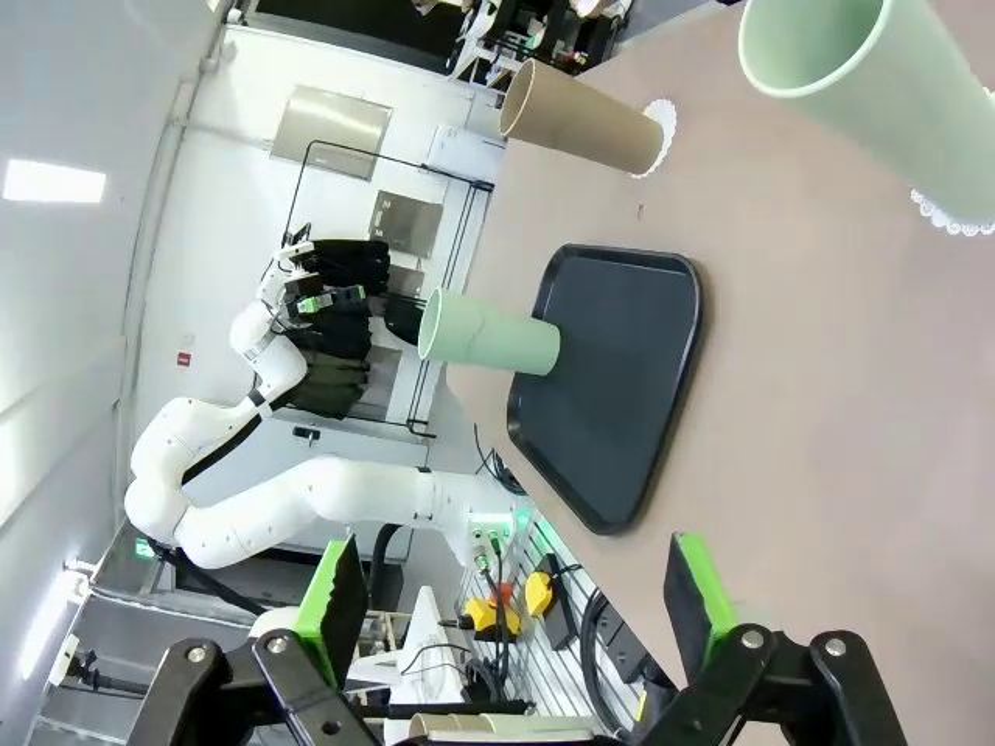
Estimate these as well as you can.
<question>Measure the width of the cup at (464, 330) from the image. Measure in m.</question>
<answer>0.068 metres</answer>
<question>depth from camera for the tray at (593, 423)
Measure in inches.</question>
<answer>22.7 inches</answer>
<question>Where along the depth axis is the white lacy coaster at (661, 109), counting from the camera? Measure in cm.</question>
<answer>54.5 centimetres</answer>
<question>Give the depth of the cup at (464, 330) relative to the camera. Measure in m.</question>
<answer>0.622 metres</answer>
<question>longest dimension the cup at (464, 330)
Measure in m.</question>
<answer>0.171 metres</answer>
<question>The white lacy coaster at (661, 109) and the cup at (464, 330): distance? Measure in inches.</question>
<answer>13.1 inches</answer>
